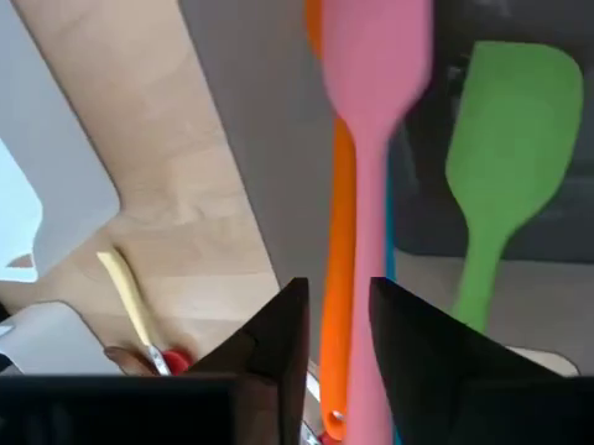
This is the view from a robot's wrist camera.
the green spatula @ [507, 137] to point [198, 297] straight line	28.4 centimeters
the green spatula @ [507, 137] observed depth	13.5 centimeters
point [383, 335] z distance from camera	9.3 centimeters
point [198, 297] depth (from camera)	35.1 centimeters
